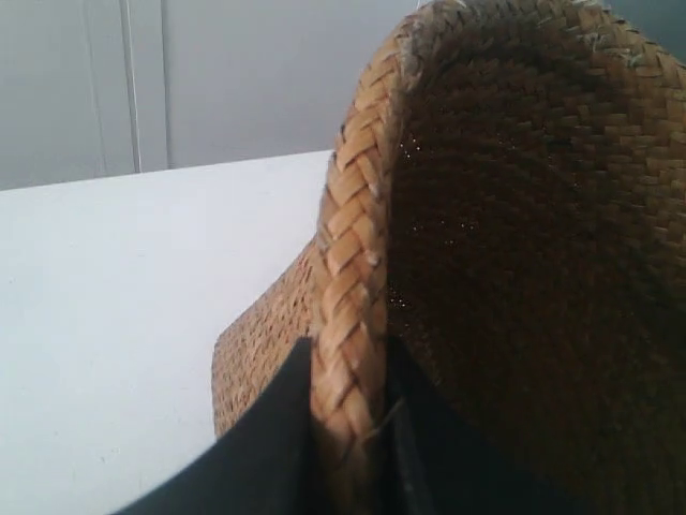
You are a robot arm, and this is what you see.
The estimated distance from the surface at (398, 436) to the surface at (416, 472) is 1.0 centimetres.
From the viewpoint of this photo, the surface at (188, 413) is 40.8 centimetres away.
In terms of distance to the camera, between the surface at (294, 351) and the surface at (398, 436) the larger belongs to the surface at (294, 351).
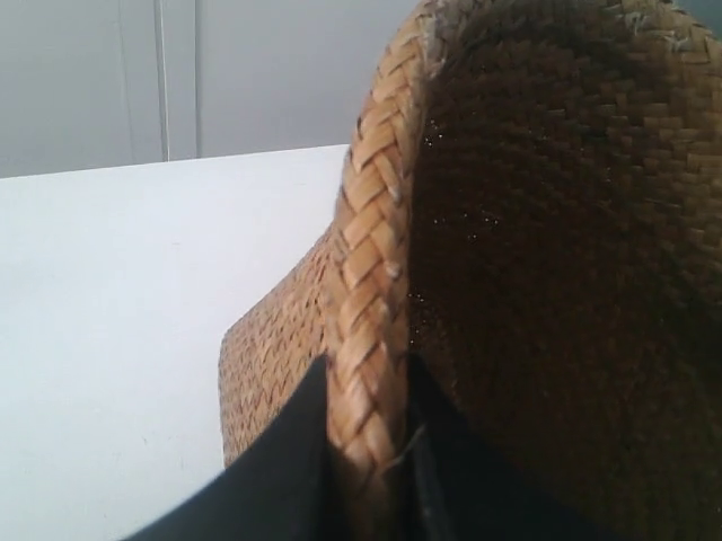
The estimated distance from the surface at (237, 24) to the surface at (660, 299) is 88.7 centimetres.
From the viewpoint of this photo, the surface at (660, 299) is 20.5 centimetres away.
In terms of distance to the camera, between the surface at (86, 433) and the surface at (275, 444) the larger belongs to the surface at (86, 433).
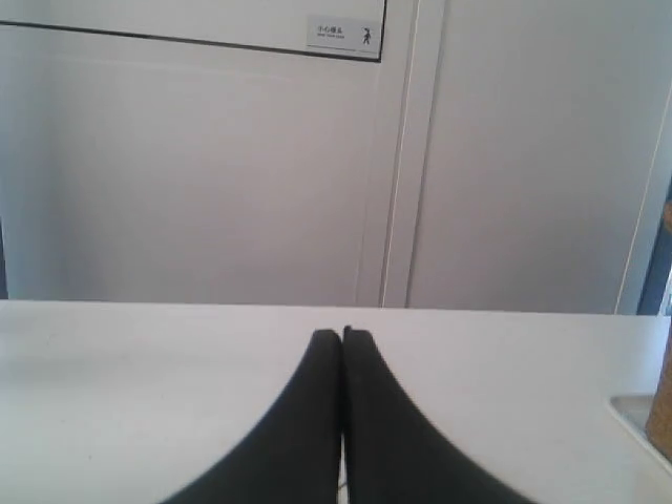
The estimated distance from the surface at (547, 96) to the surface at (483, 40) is 17.9 centimetres.
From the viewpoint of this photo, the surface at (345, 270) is 112.1 centimetres away.
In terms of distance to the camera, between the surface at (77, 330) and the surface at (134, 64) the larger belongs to the surface at (134, 64).
